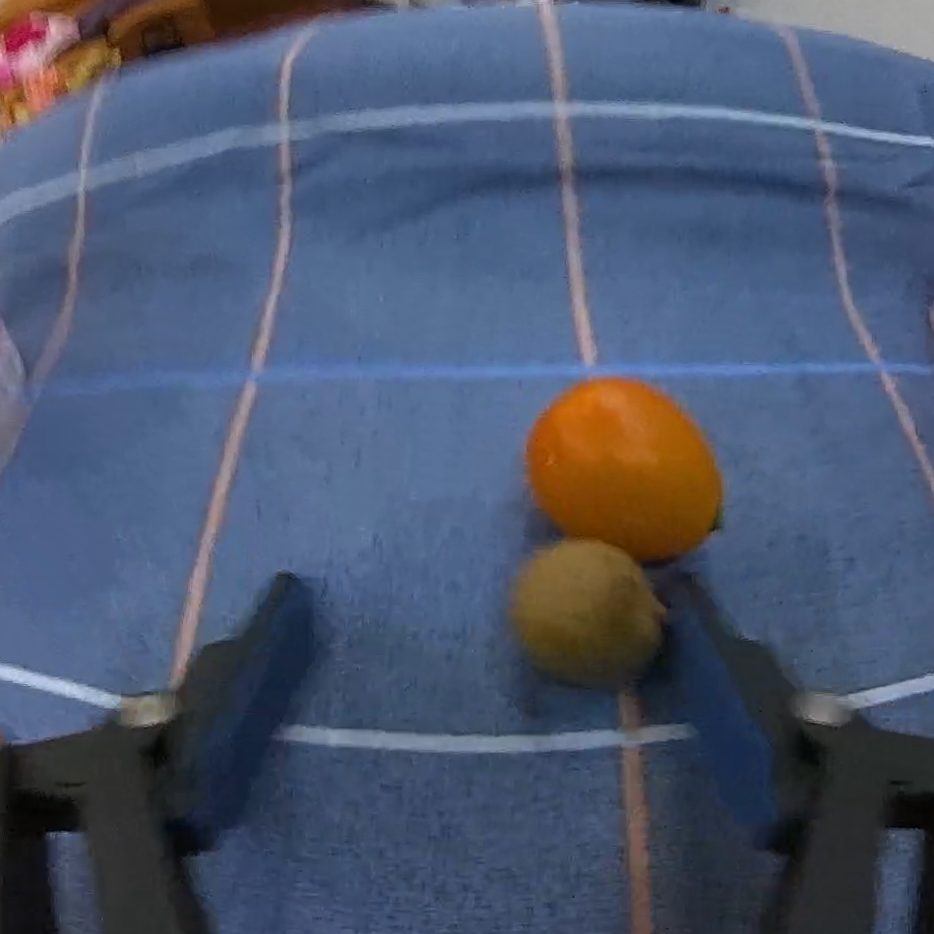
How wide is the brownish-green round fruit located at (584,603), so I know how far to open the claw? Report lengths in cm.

Roughly 2.8cm.

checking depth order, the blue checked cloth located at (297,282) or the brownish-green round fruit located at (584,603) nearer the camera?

The brownish-green round fruit.

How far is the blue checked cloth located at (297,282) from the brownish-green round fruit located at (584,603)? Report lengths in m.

Roughly 0.132m.

